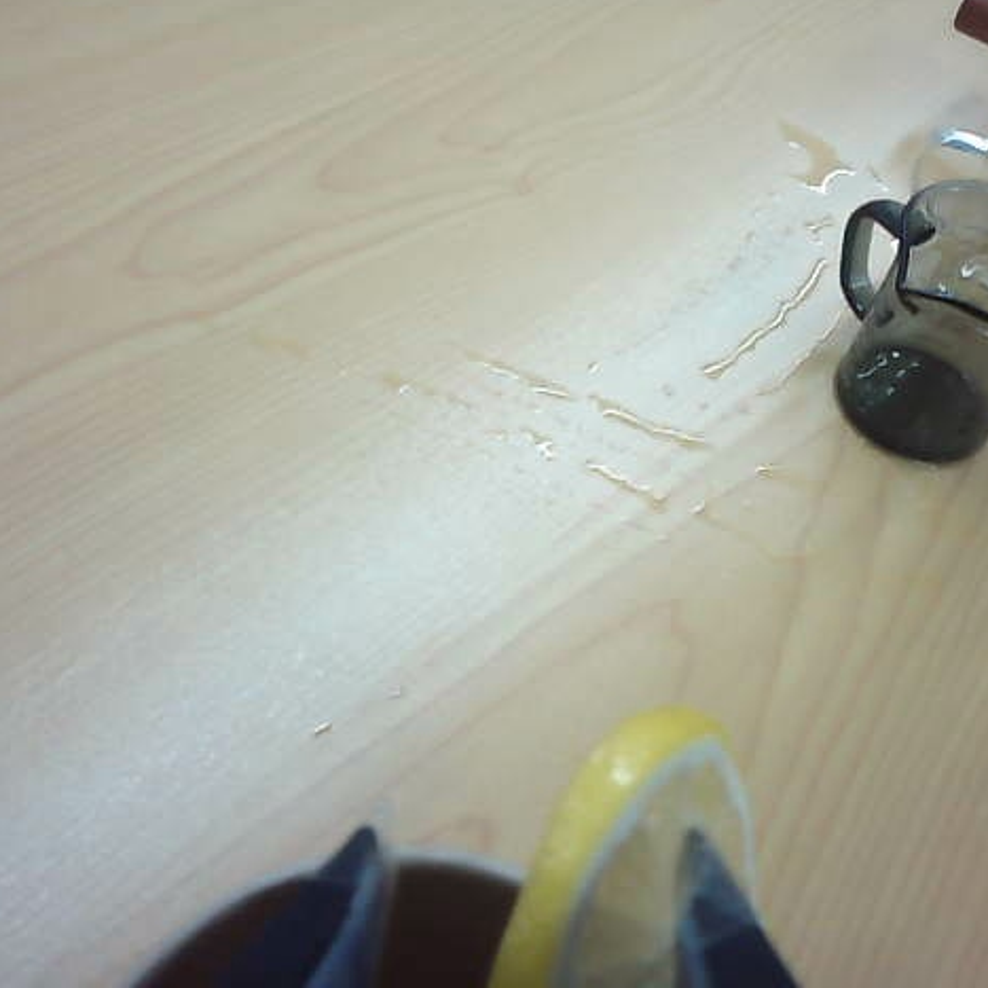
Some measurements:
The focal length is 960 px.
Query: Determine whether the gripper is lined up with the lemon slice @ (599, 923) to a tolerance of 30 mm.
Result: Yep.
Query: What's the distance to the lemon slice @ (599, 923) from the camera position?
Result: 105 mm.
